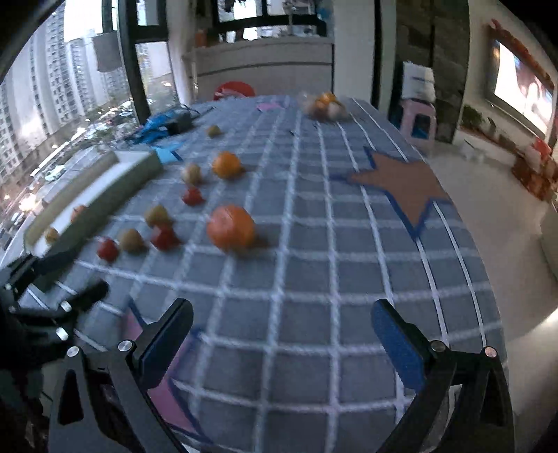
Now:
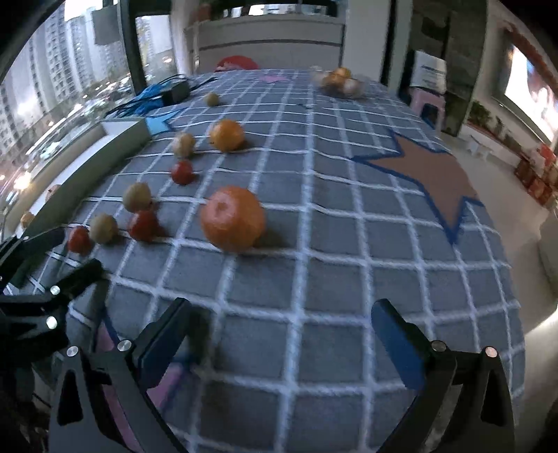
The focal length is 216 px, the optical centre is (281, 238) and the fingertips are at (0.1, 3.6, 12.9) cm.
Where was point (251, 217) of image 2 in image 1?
[245, 227]
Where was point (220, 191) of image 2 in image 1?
[222, 209]
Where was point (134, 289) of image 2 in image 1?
[157, 284]
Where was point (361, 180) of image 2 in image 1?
[334, 194]
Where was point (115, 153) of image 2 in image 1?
[132, 180]
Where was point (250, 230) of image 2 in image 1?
[244, 236]
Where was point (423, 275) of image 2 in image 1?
[384, 263]
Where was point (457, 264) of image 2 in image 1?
[418, 254]
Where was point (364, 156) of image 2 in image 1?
[340, 174]
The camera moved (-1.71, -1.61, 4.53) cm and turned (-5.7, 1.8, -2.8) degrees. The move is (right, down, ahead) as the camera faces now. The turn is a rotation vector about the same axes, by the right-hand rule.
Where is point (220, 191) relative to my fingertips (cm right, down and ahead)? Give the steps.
Same point in image 1: (222, 209)
Lens distortion: small
Without the rotation = (222, 209) rotated by (5.7, -1.8, 2.8) degrees = (215, 183)
Parallax in y = 183 - 191 = -8 px, too small to triangulate
Estimated depth ~ 12.3 cm
Right of the camera ~ -3.6 cm
Down from the camera ~ -2.8 cm
Offset = (right, down, depth) - fingertips = (-3.6, -2.8, 12.3) - (0.1, 3.6, 12.9) = (-3.7, -6.4, -0.6) cm
Between the fingers? no
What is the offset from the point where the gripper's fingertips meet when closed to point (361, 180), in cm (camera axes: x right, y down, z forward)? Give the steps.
Same point in image 1: (334, 194)
Lens distortion: too large to triangulate
Estimated depth ~ 17.8 cm
Right of the camera ~ 7.1 cm
Down from the camera ~ -5.1 cm
Offset = (right, down, depth) - fingertips = (7.1, -5.1, 17.8) - (0.1, 3.6, 12.9) = (7.0, -8.7, 4.9) cm
Between the fingers? no
